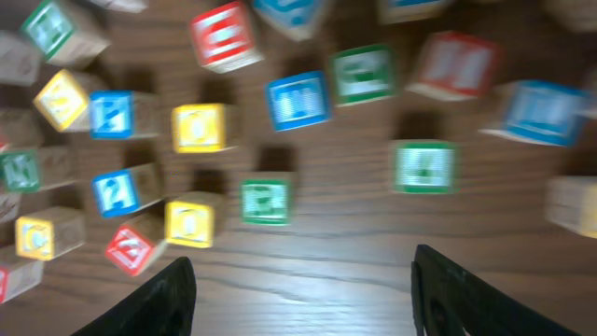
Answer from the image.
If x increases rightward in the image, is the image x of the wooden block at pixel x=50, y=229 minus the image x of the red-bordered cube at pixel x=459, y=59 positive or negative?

negative

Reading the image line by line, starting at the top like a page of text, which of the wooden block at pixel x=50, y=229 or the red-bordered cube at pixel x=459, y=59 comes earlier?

the red-bordered cube

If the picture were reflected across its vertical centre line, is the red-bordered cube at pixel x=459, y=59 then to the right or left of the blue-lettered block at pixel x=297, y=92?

left

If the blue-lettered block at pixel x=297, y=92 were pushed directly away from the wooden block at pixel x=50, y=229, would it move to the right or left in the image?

right

